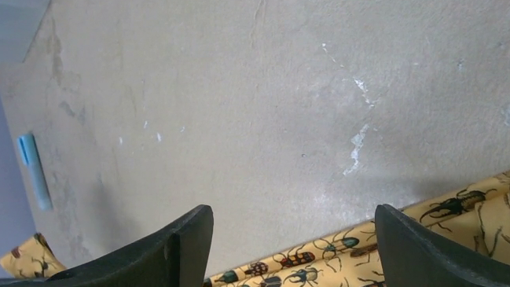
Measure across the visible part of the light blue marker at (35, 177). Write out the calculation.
Physical span ≈ 11.6 cm
Opposite edges: (24, 135), (44, 209)
Span in pixels = √((44 − 24)² + (209 − 135)²) = 77 px
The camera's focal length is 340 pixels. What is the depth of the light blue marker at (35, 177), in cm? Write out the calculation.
Depth = focal length × physical span ÷ span in pixels = 340 × 11.6 ÷ 77 = 51.2 cm
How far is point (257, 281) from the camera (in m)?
0.236
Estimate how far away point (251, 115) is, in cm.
21.6
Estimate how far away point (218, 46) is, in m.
0.219
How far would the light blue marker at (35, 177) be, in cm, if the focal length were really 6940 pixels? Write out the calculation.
Depth = focal length × physical span ÷ span in pixels = 6940 × 11.6 ÷ 77 = 1045.5 cm
